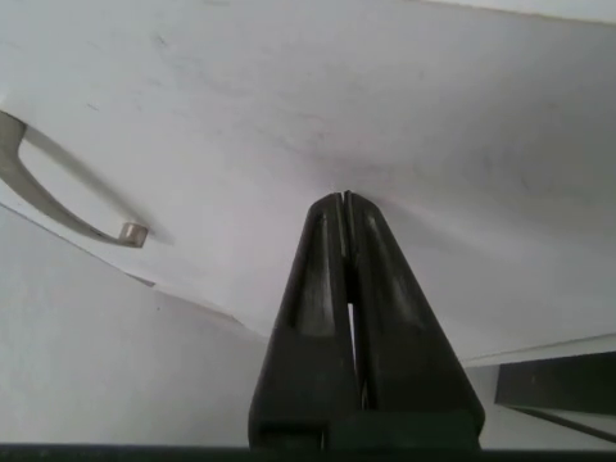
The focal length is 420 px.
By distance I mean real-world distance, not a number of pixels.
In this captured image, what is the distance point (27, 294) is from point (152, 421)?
436 mm

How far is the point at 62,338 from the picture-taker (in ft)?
3.091

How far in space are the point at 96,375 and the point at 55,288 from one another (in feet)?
0.791

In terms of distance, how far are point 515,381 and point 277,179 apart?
30.56 inches

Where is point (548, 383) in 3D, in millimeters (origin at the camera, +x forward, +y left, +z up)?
(660, -386, -245)

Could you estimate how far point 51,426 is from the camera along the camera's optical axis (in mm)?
875

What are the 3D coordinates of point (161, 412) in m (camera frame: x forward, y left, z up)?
(0.874, 0.309, -0.381)

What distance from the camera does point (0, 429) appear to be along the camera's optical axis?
0.879 metres

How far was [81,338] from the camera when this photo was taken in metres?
0.940

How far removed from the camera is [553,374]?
0.654 meters

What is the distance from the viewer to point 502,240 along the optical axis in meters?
0.173

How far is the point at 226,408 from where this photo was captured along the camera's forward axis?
0.869 m

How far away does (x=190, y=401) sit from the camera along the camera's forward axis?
879 mm

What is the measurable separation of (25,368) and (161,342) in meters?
0.306

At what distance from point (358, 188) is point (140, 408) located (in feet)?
2.915

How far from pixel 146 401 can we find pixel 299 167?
0.874 metres

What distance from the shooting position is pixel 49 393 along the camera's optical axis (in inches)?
35.35

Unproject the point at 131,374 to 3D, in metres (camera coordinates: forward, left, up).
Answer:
(0.905, 0.384, -0.311)
